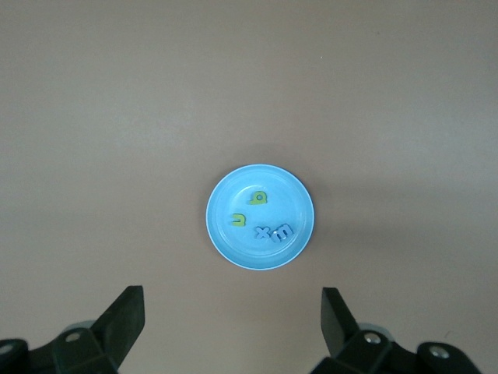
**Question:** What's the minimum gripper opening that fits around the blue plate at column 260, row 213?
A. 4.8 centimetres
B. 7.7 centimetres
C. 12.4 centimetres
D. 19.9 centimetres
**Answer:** D

